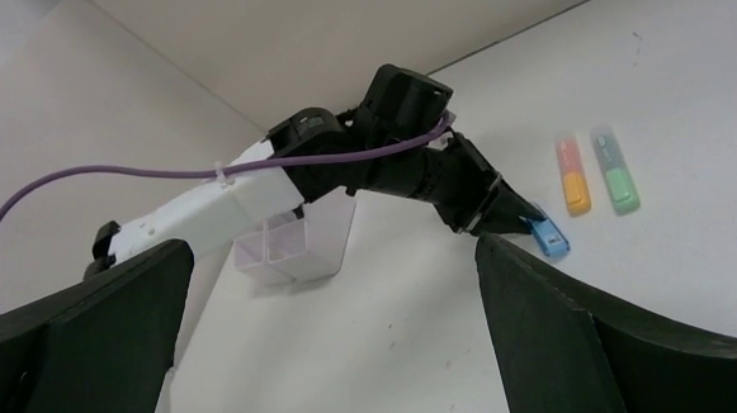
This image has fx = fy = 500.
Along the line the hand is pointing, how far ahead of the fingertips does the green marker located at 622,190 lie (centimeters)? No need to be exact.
About 23 centimeters, forward only.
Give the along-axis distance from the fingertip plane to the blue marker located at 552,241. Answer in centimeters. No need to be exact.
20 centimeters ahead.
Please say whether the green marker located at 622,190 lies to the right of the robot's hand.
Yes.
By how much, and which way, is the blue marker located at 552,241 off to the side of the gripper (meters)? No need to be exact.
Just about 0.22 meters right.
